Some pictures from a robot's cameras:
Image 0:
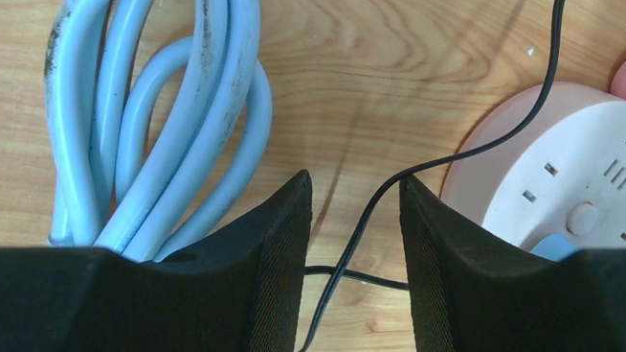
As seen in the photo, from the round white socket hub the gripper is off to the left.
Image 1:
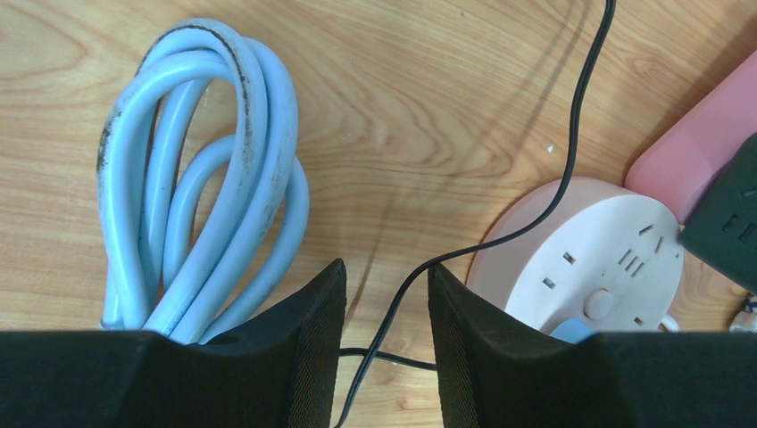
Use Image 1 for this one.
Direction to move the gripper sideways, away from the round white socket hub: left.
